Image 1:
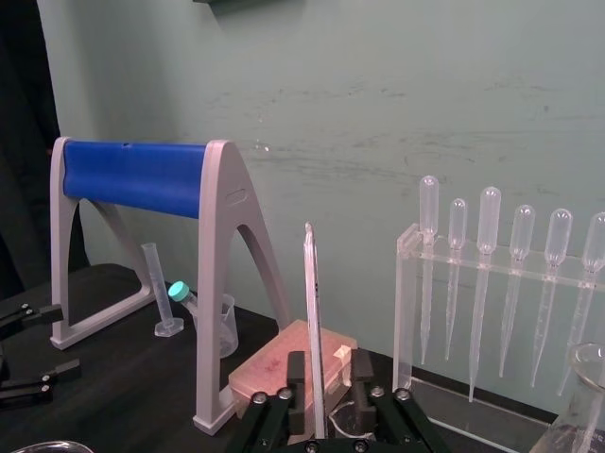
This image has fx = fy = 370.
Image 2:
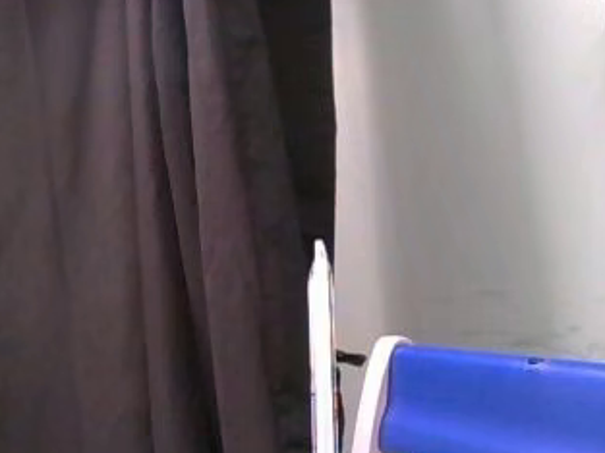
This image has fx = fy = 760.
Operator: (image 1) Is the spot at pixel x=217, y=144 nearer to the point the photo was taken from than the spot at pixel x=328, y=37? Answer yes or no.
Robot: yes
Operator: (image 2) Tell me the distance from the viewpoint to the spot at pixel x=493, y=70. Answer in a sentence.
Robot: It's 97.7 cm away.
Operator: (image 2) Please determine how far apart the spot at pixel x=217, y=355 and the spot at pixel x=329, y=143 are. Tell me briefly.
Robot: Somewhere around 46.9 cm.
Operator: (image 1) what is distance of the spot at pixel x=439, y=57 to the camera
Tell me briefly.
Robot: Roughly 54.3 cm.
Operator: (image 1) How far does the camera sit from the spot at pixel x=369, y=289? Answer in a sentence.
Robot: It's 75.5 cm away.
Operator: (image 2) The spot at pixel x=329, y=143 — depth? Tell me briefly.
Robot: Approximately 122.7 cm.
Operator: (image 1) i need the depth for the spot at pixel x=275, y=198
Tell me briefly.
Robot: Close to 82.0 cm.
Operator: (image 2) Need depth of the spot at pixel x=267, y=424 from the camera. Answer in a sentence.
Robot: Its depth is about 86.1 cm.
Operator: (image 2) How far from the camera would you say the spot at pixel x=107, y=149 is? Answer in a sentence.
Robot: The depth is 110.2 cm.
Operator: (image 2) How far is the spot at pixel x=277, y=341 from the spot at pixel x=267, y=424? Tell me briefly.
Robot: Around 9.7 cm, point to point.
